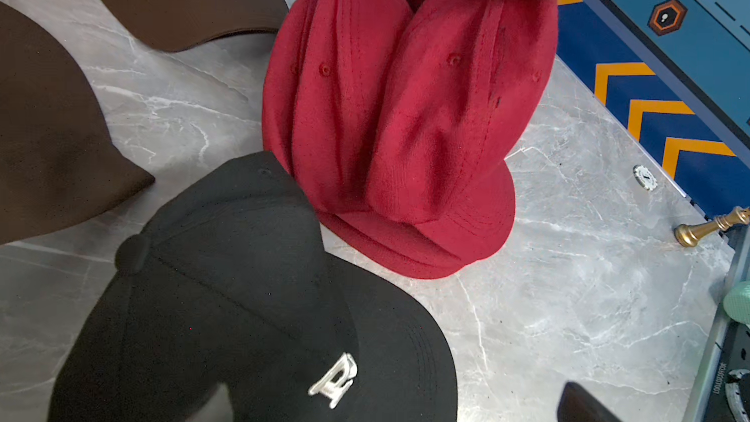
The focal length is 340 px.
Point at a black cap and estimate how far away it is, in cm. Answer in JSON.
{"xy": [230, 303], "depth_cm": 14.3}
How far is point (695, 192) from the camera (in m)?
0.579
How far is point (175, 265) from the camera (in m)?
0.143
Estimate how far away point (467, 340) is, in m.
0.287
